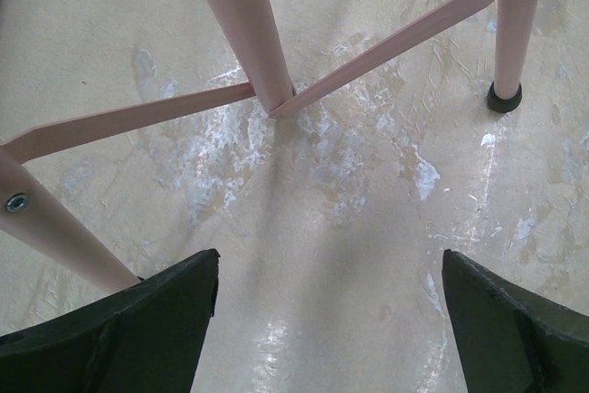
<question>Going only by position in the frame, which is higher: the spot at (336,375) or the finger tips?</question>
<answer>The finger tips.</answer>
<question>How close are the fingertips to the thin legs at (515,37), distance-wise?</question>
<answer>11.3 cm.</answer>
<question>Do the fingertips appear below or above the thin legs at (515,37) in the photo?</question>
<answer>Below.</answer>
